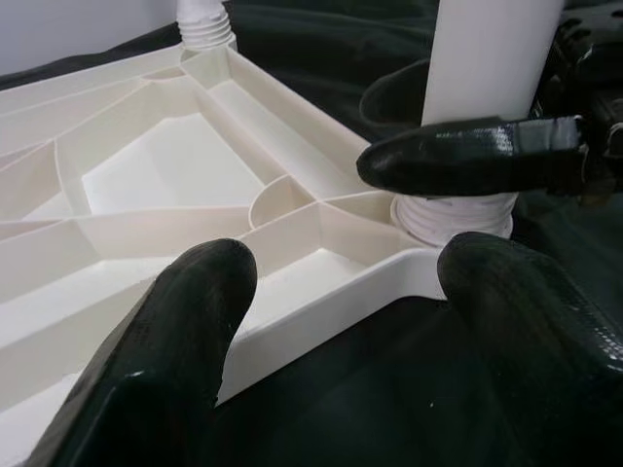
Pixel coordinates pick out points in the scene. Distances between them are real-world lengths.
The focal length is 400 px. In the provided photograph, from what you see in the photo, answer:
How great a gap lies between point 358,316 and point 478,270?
0.360ft

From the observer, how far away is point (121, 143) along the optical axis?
0.330 metres

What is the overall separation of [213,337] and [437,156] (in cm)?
8.8

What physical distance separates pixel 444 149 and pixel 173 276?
0.294 ft

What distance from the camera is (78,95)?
337 mm

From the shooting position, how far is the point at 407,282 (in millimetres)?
189

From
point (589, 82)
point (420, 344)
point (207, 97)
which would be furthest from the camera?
point (207, 97)

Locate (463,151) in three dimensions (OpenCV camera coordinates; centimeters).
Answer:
(4.5, -2.6, 12.4)

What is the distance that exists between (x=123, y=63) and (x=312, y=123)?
0.218m

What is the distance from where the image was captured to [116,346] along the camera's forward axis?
0.060m

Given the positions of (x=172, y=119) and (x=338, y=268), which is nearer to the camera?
(x=338, y=268)

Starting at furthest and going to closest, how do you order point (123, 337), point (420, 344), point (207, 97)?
1. point (207, 97)
2. point (420, 344)
3. point (123, 337)

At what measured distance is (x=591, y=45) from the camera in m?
0.118

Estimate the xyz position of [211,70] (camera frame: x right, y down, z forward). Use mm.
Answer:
(-106, -165, 401)

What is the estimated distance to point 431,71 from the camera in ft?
0.469

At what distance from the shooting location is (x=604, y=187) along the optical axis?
12.4 cm

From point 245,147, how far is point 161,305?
0.755 ft

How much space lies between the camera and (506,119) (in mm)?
134

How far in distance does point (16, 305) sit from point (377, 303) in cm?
19.5

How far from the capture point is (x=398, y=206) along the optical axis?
0.188 m

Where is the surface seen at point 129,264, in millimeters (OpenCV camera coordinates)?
(-107, 17, 228)

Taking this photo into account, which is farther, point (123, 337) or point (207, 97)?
point (207, 97)

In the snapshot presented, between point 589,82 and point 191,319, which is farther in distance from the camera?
point 589,82
